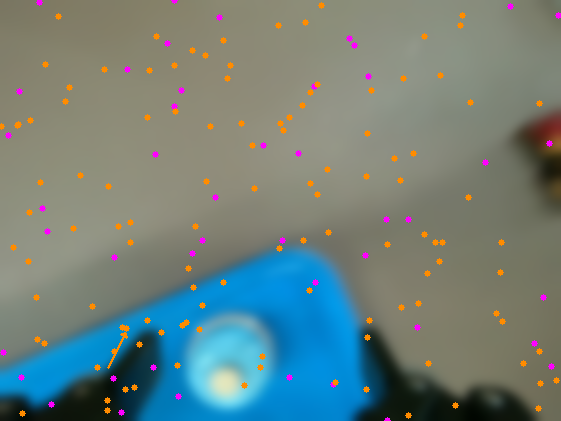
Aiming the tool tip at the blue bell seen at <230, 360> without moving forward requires 2cm left and 5cm down.
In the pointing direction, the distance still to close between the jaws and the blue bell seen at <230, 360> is 6cm.
